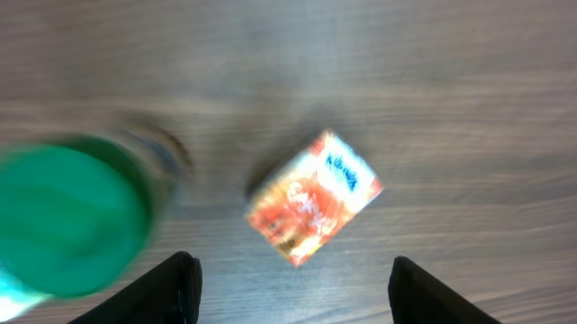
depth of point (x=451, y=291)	0.07 meters
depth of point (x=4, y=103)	0.19 meters
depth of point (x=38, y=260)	0.12 meters
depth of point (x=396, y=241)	0.22 meters
